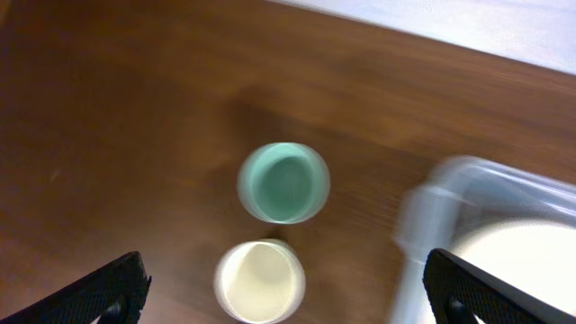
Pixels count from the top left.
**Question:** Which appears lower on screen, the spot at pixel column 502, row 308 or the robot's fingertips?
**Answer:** the spot at pixel column 502, row 308

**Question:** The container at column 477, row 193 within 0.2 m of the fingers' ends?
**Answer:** no

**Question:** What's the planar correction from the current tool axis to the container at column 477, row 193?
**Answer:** 0.223 m to the right, 0.112 m down

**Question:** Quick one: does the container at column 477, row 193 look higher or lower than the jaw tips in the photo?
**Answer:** higher

